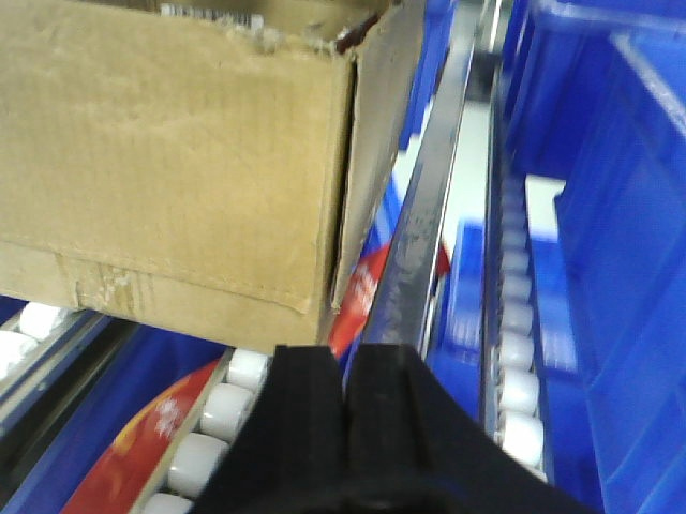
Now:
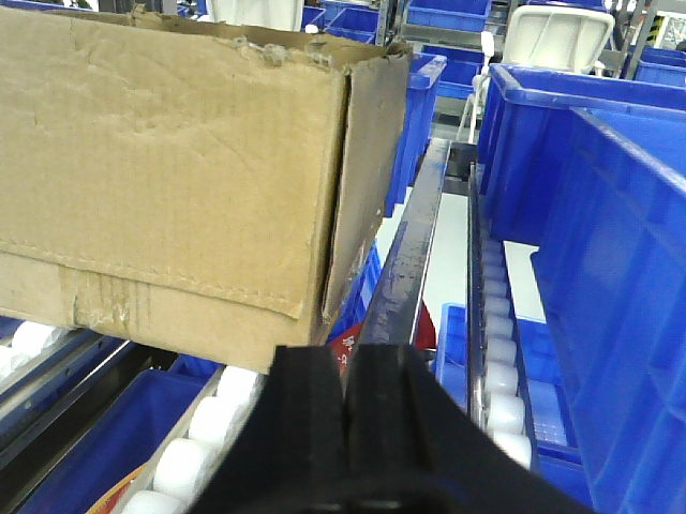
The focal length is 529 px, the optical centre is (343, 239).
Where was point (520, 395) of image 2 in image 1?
[535, 365]
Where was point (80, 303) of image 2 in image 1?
[83, 288]
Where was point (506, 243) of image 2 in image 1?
[528, 179]
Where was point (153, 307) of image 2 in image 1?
[157, 295]
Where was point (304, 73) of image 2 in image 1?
[302, 63]
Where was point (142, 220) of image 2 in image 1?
[134, 213]
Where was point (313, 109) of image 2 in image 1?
[314, 103]
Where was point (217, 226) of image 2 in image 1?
[215, 222]
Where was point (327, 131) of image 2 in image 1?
[331, 126]
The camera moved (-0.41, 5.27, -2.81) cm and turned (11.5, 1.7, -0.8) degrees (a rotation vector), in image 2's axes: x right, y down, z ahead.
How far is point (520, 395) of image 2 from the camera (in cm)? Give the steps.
In image 1: (535, 365)
Lens distortion: small
With the camera's turn undone = (535, 365) rotated by (-11.5, -1.7, 0.8) degrees = (528, 485)
Parallax in y = 485 − 395 = 90 px
Pixels from centre = 485 − 239 = 246 px
Depth = (focal length × move down − pixels from centre × move ahead) / parallax = (529 × 5.27 − 246 × (-2.81)) / 90 = (2787.83 − (-691.26)) / 90 = 3479.09 / 90 = 38.7 cm
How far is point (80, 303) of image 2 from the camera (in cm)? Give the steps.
In image 1: (83, 288)
Lens distortion: small
With the camera's turn undone = (83, 288) rotated by (-11.5, -1.7, 0.8) degrees = (51, 396)
Parallax in y = 396 − 303 = 93 px
Pixels from centre = 396 − 239 = 157 px
Depth = (focal length × move down − pixels from centre × move ahead) / parallax = (529 × 5.27 − 157 × (-2.81)) / 93 = (2787.83 − (-441.17)) / 93 = 3229 / 93 = 34.7 cm
